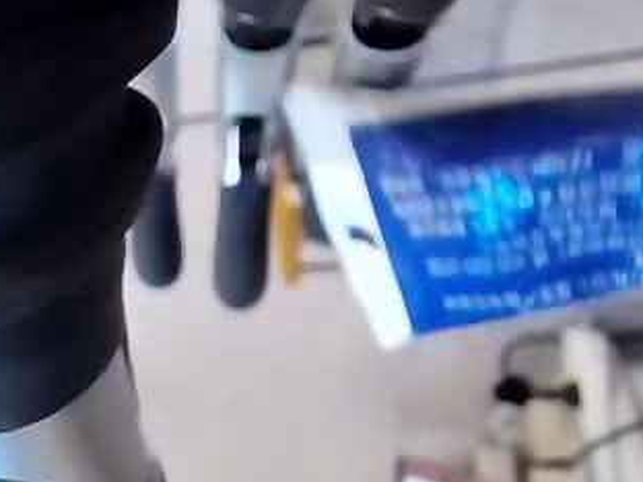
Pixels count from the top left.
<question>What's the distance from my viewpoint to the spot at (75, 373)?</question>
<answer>It's roughly 7.1 cm from the lens.</answer>
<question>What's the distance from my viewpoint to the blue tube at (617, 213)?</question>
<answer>It's roughly 13.7 cm from the lens.</answer>
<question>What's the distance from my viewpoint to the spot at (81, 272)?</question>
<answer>It's roughly 6.2 cm from the lens.</answer>
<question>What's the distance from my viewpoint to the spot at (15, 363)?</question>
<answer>It's roughly 6.4 cm from the lens.</answer>
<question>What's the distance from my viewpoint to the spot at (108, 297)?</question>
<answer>It's roughly 6.9 cm from the lens.</answer>
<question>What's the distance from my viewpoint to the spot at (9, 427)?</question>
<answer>It's roughly 7.1 cm from the lens.</answer>
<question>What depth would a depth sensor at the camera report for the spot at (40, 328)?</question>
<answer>Around 6.3 cm.</answer>
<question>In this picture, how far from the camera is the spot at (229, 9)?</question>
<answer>Close to 10.2 cm.</answer>
